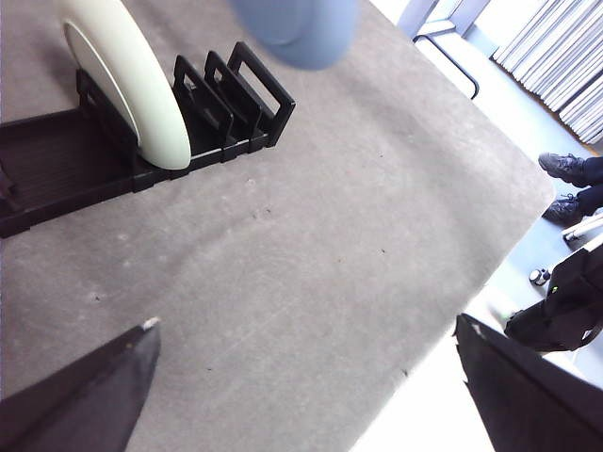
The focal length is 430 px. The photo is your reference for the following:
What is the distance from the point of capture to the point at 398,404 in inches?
18.24

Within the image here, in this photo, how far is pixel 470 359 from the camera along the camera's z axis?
0.365 feet

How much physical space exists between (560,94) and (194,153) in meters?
3.529

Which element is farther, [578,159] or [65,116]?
[578,159]

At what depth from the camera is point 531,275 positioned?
2055mm

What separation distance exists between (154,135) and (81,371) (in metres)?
0.322

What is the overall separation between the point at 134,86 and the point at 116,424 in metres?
0.304

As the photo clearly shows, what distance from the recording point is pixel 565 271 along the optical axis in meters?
0.519

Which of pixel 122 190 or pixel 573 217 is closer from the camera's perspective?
pixel 122 190

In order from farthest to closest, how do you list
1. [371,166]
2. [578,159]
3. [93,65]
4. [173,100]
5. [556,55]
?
[556,55], [578,159], [371,166], [93,65], [173,100]

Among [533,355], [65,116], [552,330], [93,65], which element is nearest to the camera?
[533,355]

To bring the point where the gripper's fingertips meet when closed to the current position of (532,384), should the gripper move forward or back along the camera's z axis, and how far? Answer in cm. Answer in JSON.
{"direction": "back", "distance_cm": 3.8}

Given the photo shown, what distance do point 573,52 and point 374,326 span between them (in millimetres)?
3456

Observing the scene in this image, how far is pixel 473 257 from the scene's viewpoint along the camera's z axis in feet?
2.147

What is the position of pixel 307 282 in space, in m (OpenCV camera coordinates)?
(-0.001, 0.065, 0.493)

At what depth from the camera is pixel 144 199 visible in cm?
46.9

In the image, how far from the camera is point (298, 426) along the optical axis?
1.318 feet

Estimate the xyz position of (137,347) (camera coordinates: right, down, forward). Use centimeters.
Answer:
(-4.3, 3.0, 10.8)

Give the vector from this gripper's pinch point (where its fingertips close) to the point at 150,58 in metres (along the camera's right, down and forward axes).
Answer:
(-0.123, -0.159, 0.208)

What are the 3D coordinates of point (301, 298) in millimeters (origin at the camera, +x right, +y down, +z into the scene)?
(-8, 80, 478)

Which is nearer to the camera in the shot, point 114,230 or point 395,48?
point 114,230

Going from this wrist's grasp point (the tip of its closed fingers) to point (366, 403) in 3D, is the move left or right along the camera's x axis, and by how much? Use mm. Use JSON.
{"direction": "right", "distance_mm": 59}

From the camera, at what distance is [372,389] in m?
0.455

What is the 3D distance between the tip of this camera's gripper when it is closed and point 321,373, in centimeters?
33.9

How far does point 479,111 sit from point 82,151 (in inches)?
31.26

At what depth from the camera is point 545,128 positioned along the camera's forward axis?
10.429ft

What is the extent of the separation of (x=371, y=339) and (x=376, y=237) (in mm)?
152
